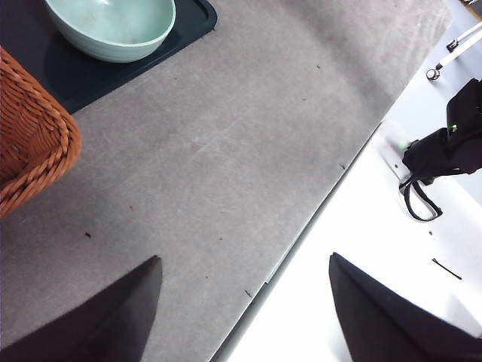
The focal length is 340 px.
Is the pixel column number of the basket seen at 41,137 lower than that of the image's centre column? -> yes
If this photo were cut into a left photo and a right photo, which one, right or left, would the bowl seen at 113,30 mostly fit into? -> left
